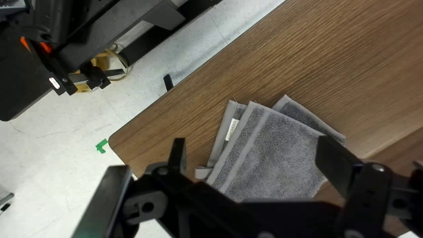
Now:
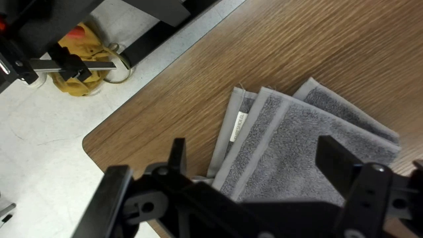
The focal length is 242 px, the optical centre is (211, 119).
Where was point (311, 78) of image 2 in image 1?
[285, 95]
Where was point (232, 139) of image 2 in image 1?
[227, 139]
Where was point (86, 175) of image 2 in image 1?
[84, 166]
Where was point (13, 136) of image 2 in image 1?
[11, 129]
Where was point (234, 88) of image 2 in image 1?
[229, 100]
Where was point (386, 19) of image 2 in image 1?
[338, 54]
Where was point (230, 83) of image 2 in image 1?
[226, 96]
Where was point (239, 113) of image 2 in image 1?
[232, 119]
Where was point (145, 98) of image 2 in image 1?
[160, 106]
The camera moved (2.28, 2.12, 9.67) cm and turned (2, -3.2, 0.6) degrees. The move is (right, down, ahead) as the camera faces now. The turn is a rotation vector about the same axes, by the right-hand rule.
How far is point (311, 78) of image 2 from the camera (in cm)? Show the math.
In image 1: (285, 95)
Lens distortion: small
With the camera's turn undone = (285, 95) rotated by (-2, 3.2, -0.6) degrees = (300, 102)
Disparity in y = 102 - 78 = 24 px
Pixels from centre = 102 - 119 = -17 px
Depth = (focal length * move down - pixels from centre * move ahead) / disparity = (242 * 2.12 - (-17) * 9.67) / 24 = (513.04 - (-164.39)) / 24 = 677.43 / 24 = 28.2 cm
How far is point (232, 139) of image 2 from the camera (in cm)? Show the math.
In image 1: (227, 139)
Lens distortion: small
With the camera's turn undone = (227, 139) rotated by (-2, 3.2, -0.6) degrees = (241, 147)
Disparity in x = 241 - 232 = 9 px, too small to triangulate
Depth ~ 31.1 cm
